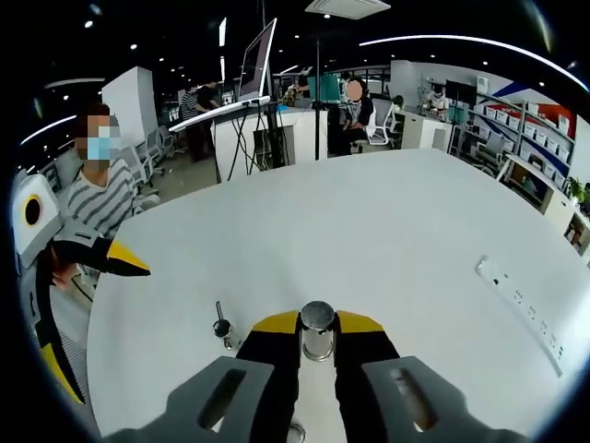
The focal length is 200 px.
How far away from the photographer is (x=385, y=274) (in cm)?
20.9

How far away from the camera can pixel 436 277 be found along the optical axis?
0.196 m

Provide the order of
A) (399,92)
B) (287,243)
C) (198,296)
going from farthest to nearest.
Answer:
1. (399,92)
2. (287,243)
3. (198,296)

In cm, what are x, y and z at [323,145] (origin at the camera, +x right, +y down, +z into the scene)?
(17.1, -85.3, 194.6)

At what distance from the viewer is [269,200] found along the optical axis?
1.127 feet

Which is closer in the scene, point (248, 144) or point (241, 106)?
point (241, 106)

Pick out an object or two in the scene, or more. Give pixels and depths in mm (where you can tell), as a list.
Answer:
- white power strip (521, 305)
- stand (222, 329): 103 mm

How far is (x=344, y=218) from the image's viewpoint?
0.297m

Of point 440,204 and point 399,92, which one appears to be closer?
point 440,204

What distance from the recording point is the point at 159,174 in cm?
274.7

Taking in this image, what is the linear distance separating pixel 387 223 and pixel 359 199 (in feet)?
0.253

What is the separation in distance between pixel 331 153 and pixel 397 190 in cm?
200.6

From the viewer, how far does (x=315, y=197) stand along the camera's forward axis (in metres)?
0.346

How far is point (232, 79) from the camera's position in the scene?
3250 millimetres

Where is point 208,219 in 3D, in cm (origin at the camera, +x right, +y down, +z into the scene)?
(-16.9, -1.1, 30.6)

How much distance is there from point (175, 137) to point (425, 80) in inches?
245.66

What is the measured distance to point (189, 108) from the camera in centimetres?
245.3

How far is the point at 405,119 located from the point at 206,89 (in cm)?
358.3
